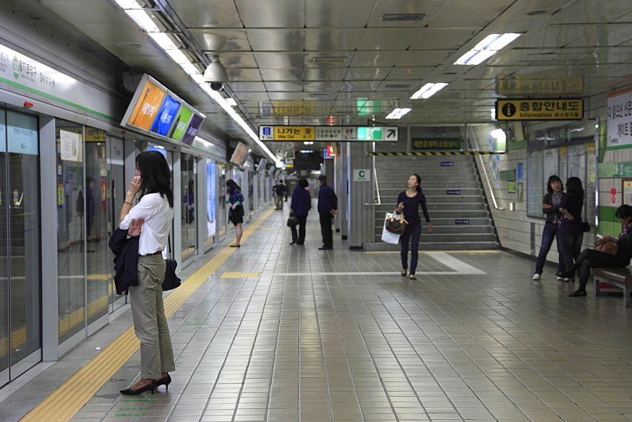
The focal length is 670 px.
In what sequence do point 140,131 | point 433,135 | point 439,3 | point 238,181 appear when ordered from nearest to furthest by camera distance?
1. point 439,3
2. point 140,131
3. point 433,135
4. point 238,181

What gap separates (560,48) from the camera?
6.73m

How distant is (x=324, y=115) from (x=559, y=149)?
443cm

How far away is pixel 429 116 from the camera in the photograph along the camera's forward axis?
42.9 ft

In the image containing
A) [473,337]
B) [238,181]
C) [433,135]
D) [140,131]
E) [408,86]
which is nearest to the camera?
[473,337]

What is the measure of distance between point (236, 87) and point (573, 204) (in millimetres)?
4971

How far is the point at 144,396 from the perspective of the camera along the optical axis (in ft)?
14.8

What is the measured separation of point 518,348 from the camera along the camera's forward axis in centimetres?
575

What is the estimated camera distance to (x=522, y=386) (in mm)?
4641

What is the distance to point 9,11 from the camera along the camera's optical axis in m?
4.64

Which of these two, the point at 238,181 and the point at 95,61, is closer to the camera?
the point at 95,61

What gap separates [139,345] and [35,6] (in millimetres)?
2986

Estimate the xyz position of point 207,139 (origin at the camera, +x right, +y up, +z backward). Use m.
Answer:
(-2.44, 1.62, -15.12)

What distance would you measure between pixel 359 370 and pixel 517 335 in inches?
76.5

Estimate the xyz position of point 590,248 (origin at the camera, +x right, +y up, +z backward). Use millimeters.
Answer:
(3772, -512, -9115)

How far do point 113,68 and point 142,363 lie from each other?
4001mm

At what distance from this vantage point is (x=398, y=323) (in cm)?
683

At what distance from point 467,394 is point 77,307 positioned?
11.9 feet

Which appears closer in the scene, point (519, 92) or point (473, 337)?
point (473, 337)

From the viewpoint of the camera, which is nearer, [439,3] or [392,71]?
[439,3]

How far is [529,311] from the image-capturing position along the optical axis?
7.45m

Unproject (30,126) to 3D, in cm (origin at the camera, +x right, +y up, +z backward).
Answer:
(-221, 66, -522)

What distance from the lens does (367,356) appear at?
5504 mm
